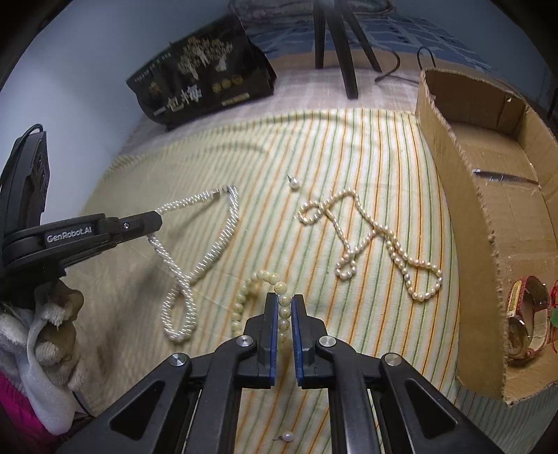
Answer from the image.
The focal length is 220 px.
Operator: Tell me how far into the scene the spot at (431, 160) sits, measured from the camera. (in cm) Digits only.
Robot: 15.2
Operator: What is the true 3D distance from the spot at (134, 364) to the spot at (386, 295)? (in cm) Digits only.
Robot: 25.7
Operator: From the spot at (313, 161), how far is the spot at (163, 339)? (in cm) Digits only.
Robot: 22.3
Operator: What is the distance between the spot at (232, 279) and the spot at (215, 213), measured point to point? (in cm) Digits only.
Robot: 7.3
